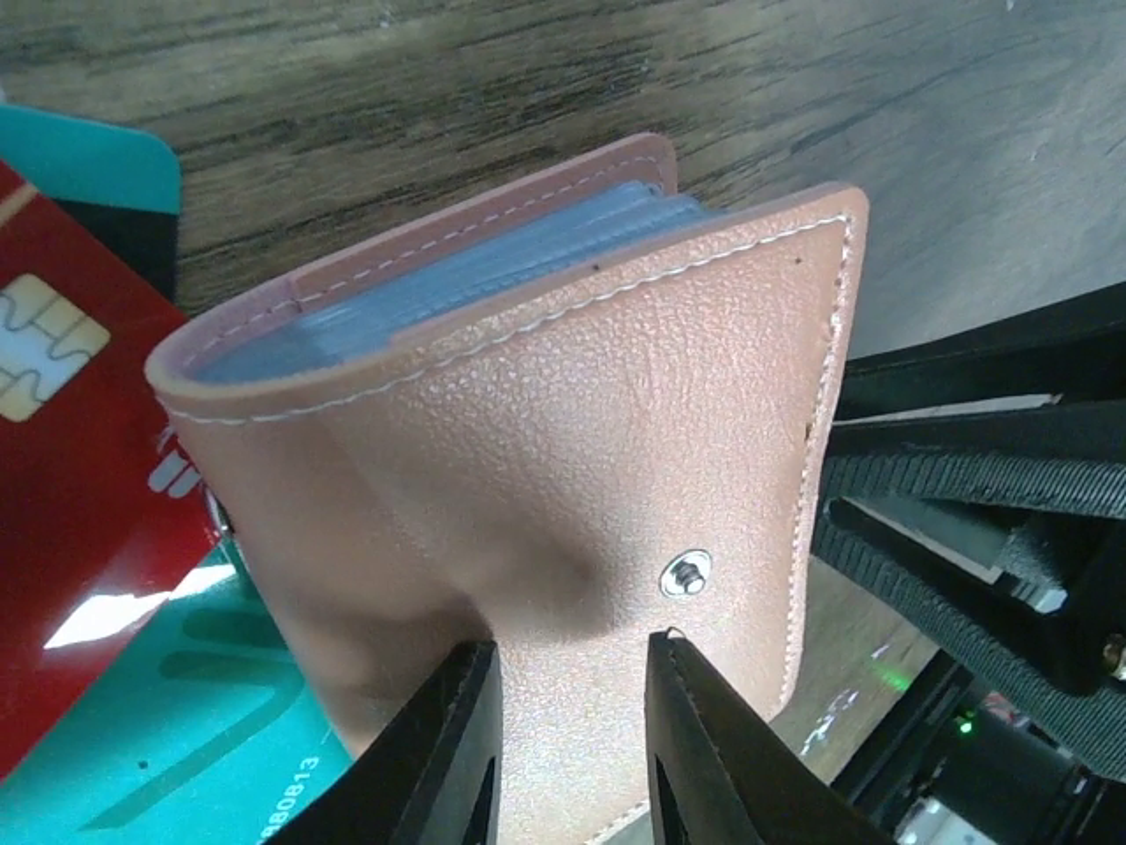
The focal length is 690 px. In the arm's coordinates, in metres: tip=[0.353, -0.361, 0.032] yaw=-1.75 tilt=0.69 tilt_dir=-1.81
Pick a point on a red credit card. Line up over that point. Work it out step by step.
Red credit card: pixel (102, 514)
Going straight down, the gripper lands at: (552, 659)
Gap right in the picture ≈ -0.044 m
Gap up in the picture ≈ 0.038 m
Picture right, in the arm's axes = (cos(yaw), sin(yaw)) = (cos(-1.75), sin(-1.75)) = (-0.178, -0.984)
Picture up, in the arm's axes = (-sin(yaw), cos(yaw)) = (0.984, -0.178)
Move = gap right * picture right + gap up * picture up = -0.044 * (-0.178, -0.984) + 0.038 * (0.984, -0.178) = (0.045, 0.037) m
New position = tip + move = (0.353, -0.361) + (0.045, 0.037) = (0.398, -0.324) m
Length of the move = sqrt(0.045^2 + 0.037^2) = 0.058 m
Lined up already (within 0.02 m)? 0.058 >= 0.02, so no
